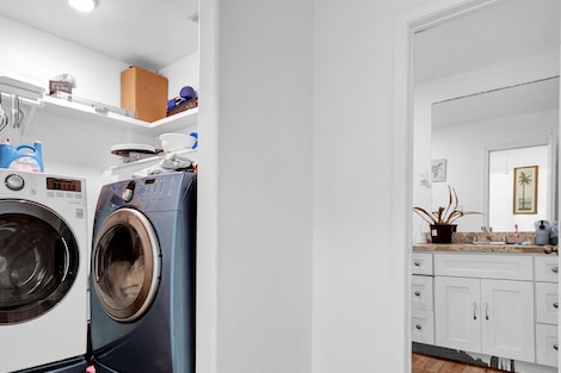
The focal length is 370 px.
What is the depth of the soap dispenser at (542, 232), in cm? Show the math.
Edges: (543, 220), (541, 245)
True size ~ 18.5 cm
Apparent size = sqrt((543 - 541)**2 + (245 - 220)**2) = 25 px
Depth = focal length * true size / apparent size = 370 * 18.5 / 25 = 273.8 cm
